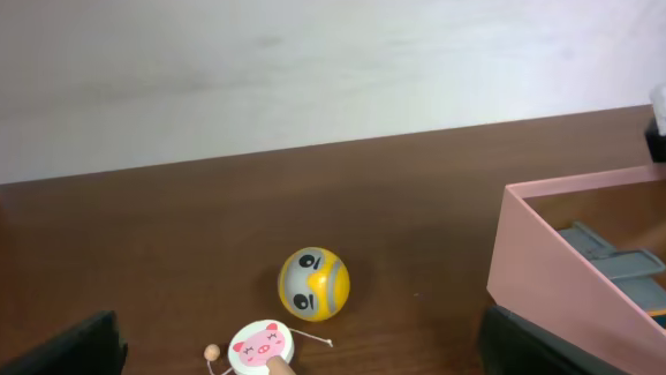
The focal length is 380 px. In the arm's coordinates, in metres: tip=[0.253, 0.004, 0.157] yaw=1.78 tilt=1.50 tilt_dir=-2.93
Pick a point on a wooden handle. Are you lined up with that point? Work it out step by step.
Wooden handle: pixel (284, 374)
Spot straight below the gripper: below the picture
Error right in the picture ≈ -0.033 m
Error up in the picture ≈ 0.097 m
Picture right, in the arm's axes = (cos(yaw), sin(yaw)) = (cos(1.78), sin(1.78)) = (-0.208, 0.978)
Picture up, in the arm's axes = (-sin(yaw), cos(yaw)) = (-0.978, -0.208)
Move = error right · picture right + error up · picture up = -0.033 · (-0.208, 0.978) + 0.097 · (-0.978, -0.208) = (-0.088, -0.052) m
Goal = tip + move = (0.253, 0.004) + (-0.088, -0.052) = (0.165, -0.048) m
Distance to move = √((-0.088)² + (-0.052)²) = 0.102 m
Lined up (within 0.02 m)? 0.102 ≥ 0.02, so no
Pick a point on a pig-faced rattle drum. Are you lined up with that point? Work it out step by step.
Pig-faced rattle drum: pixel (260, 349)
Spot straight below the gripper: below the picture
Error right in the picture ≈ -0.051 m
Error up in the picture ≈ 0.120 m
Picture right, in the arm's axes = (cos(yaw), sin(yaw)) = (cos(1.78), sin(1.78)) = (-0.208, 0.978)
Picture up, in the arm's axes = (-sin(yaw), cos(yaw)) = (-0.978, -0.208)
Move = error right · picture right + error up · picture up = -0.051 · (-0.208, 0.978) + 0.120 · (-0.978, -0.208) = (-0.107, -0.075) m
Goal = tip + move = (0.253, 0.004) + (-0.107, -0.075) = (0.146, -0.071) m
Distance to move = √((-0.107)² + (-0.075)²) = 0.131 m
Lined up (within 0.02 m)? 0.131 ≥ 0.02, so no
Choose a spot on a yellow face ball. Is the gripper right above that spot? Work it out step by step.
Yellow face ball: pixel (315, 275)
Spot straight below the gripper: below the picture
Error right in the picture ≈ -0.005 m
Error up in the picture ≈ 0.148 m
Picture right, in the arm's axes = (cos(yaw), sin(yaw)) = (cos(1.78), sin(1.78)) = (-0.208, 0.978)
Picture up, in the arm's axes = (-sin(yaw), cos(yaw)) = (-0.978, -0.208)
Move = error right · picture right + error up · picture up = -0.005 · (-0.208, 0.978) + 0.148 · (-0.978, -0.208) = (-0.144, -0.036) m
Goal = tip + move = (0.253, 0.004) + (-0.144, -0.036) = (0.109, -0.032) m
Distance to move = √((-0.144)² + (-0.036)²) = 0.148 m
Lined up (within 0.02 m)? 0.148 ≥ 0.02, so no
